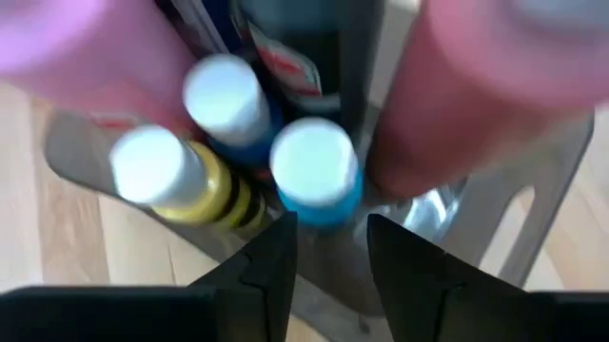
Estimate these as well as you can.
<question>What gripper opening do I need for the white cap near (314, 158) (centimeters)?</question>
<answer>Approx. 2.8cm.</answer>
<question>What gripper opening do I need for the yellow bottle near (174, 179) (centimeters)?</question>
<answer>Approx. 3.2cm.</answer>
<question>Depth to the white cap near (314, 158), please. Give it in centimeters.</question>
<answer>Approx. 10.2cm.</answer>
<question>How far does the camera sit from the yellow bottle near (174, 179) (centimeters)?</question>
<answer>Approx. 10.2cm.</answer>
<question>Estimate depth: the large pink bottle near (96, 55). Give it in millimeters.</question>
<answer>Approx. 81mm.</answer>
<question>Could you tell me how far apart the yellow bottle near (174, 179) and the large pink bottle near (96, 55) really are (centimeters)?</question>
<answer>Approx. 4.1cm.</answer>
